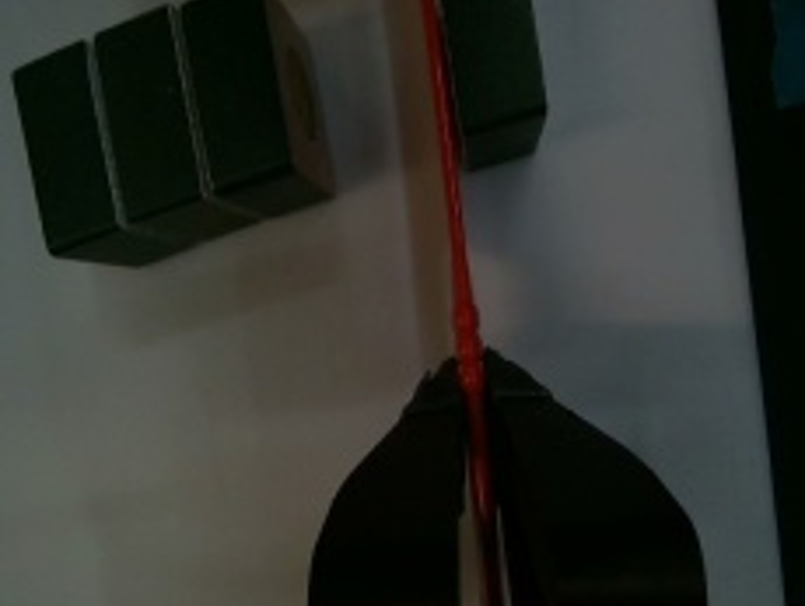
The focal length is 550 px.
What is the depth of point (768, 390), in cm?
15.8
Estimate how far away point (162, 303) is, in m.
0.175
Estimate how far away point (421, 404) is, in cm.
11.3
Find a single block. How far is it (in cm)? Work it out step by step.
Position in the image: (484, 36)
Edge pixels: (445, 44), (535, 32)
Apparent size = √((535 − 445)² + (44 − 32)²) = 91 px
True size ≈ 2.1 cm
Depth = focal length × true size / apparent size = 550 × 2.1 / 91 = 12.7 cm
